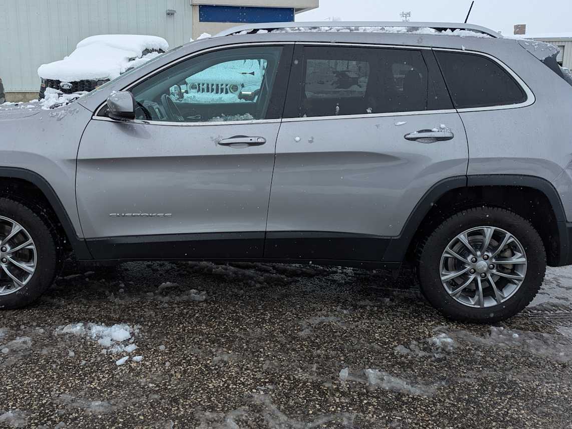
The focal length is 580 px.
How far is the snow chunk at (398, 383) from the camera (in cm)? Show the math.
Edge pixels: (364, 372), (432, 394)
Physical span ≈ 36.3 cm
Span in pixels = sqrt((432 - 364)^2 + (394 - 372)^2) = 71 px
Depth = focal length * physical span / span in pixels = 580 * 36.3 / 71 = 296.5 cm
